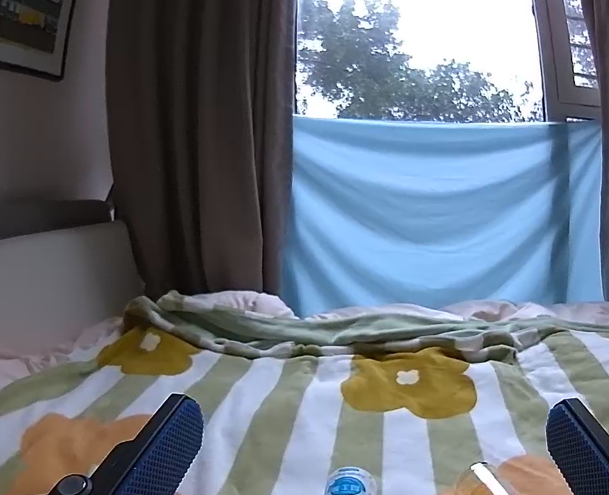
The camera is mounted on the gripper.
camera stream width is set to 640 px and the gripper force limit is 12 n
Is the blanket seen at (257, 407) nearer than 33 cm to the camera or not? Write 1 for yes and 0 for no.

0

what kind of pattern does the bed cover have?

it has green and white stripes with big flowers on it.

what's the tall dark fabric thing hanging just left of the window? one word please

curtain

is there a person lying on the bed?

no, nobody is on the bed.

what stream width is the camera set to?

the camera stream width is set to 640 px.

